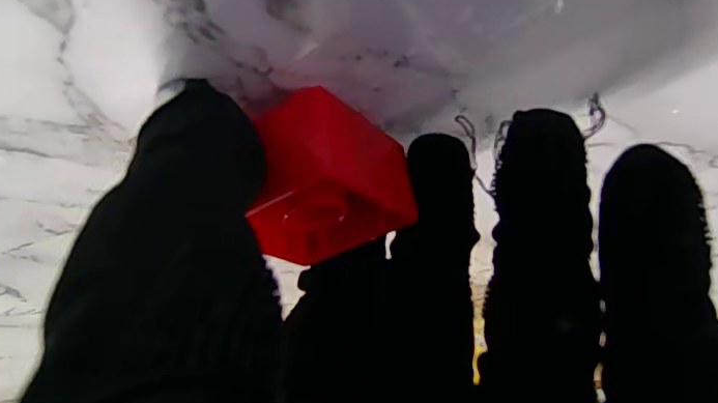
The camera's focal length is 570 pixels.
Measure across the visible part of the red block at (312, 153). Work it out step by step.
True size ≈ 3.5 cm
Edges: (288, 93), (352, 249)
Size in the image = √((352 - 288)² + (249 - 93)²) = 169 px
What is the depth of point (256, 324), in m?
0.07
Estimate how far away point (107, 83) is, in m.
0.10
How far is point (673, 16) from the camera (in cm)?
11.2
